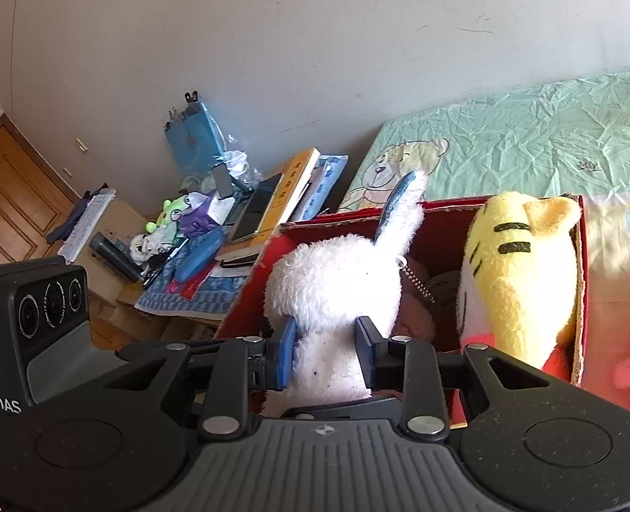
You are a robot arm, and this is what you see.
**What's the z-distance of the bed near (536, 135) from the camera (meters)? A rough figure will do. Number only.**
0.41

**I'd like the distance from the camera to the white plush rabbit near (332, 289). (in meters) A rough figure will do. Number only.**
0.14

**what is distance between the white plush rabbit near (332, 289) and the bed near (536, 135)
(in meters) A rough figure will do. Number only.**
0.46

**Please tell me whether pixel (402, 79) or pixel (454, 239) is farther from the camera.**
pixel (402, 79)

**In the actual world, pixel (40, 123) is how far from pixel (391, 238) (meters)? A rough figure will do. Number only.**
2.24

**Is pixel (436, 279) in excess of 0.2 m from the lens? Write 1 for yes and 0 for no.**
1

